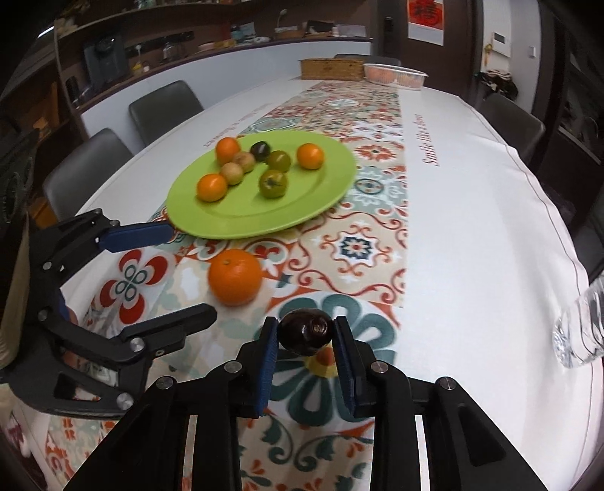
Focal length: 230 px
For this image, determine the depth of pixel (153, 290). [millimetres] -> 175 millimetres
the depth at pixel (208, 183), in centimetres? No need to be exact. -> 22 centimetres
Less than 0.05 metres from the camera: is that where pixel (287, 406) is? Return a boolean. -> False
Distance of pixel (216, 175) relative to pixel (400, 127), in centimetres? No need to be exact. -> 33 centimetres
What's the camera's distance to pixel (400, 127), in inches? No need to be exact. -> 14 inches
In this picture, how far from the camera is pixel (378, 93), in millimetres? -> 552 millimetres
